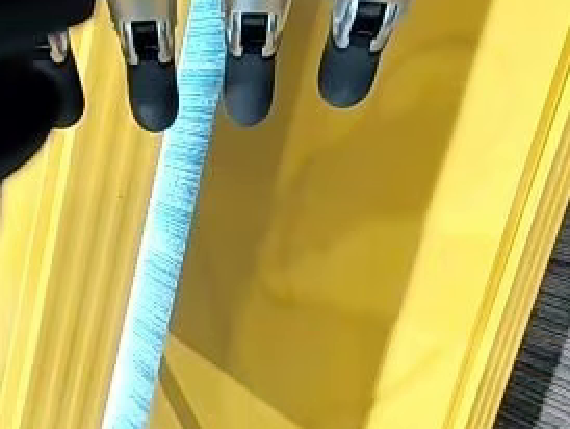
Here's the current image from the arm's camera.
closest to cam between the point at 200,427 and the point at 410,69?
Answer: point at 410,69
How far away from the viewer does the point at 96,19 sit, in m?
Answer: 0.266
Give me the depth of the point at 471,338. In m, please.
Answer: 0.539
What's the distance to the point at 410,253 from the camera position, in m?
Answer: 0.583
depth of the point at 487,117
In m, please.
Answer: 0.541
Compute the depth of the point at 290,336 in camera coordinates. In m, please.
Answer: 0.677
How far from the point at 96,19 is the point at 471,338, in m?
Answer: 0.396
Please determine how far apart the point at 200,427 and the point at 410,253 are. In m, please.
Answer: 0.355
